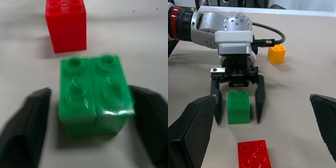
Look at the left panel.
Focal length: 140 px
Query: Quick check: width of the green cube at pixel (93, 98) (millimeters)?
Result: 37 mm
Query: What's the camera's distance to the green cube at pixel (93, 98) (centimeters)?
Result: 6.9 cm
